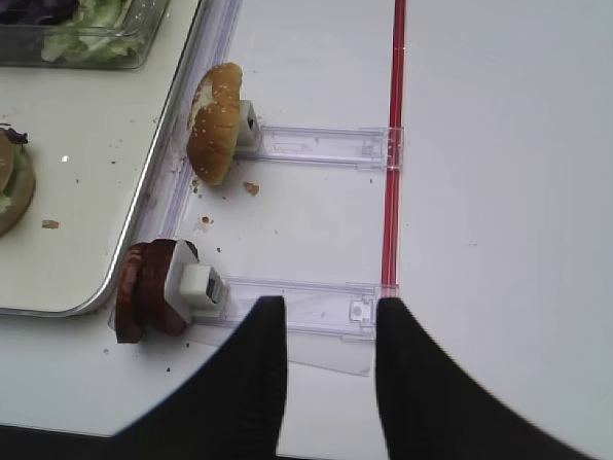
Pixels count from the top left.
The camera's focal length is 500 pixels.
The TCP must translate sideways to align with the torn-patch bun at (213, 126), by 7.8 centimeters left.
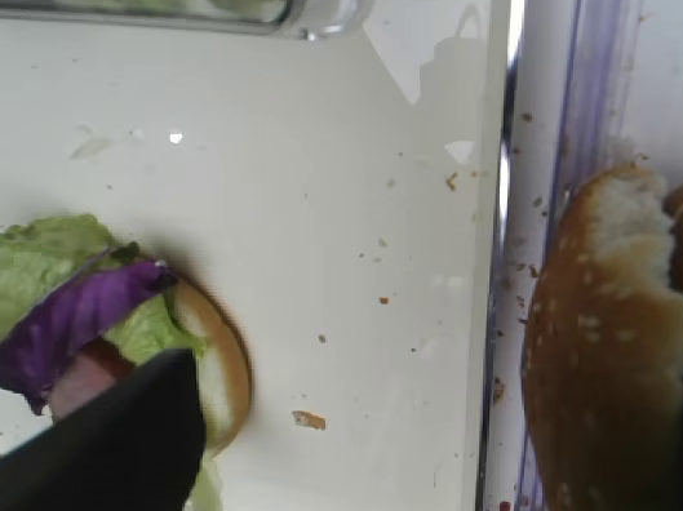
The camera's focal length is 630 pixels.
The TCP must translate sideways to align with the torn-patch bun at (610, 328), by 3.3 centimeters right.
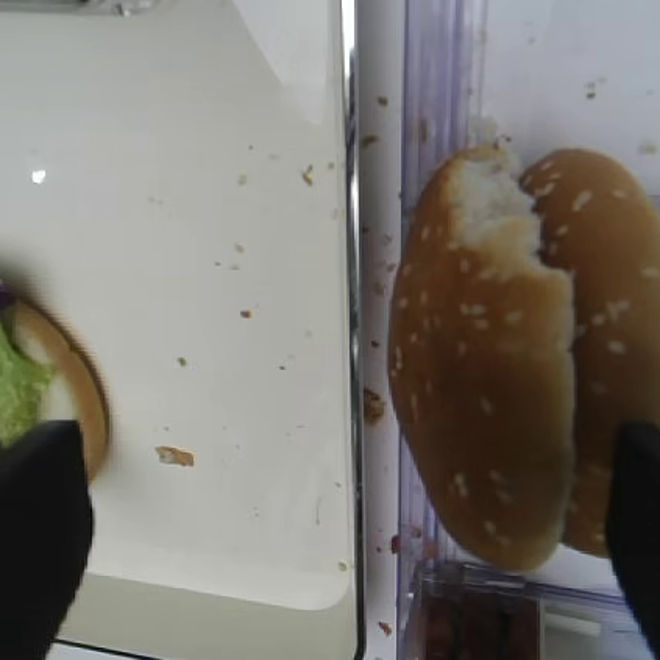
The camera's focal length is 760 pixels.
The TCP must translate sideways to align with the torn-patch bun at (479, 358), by 2.1 centimeters right.
